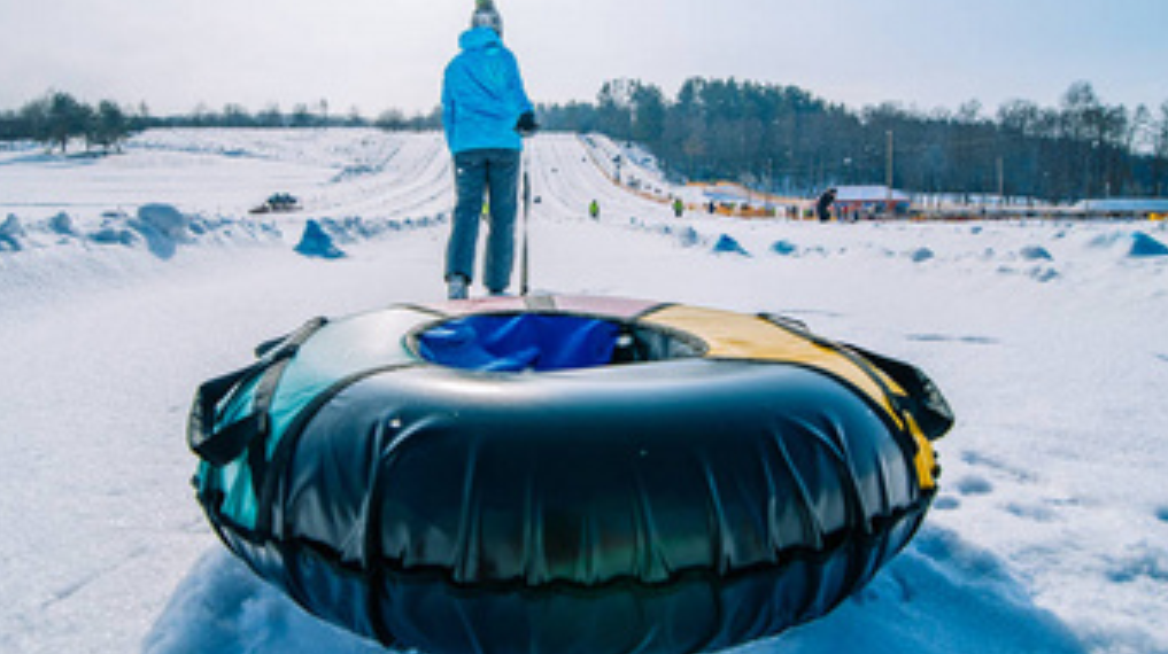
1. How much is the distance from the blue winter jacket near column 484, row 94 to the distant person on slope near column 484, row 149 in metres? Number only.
0.32
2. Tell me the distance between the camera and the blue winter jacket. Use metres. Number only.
4.61
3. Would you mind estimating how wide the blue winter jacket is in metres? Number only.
0.50
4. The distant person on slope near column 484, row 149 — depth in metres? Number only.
4.70
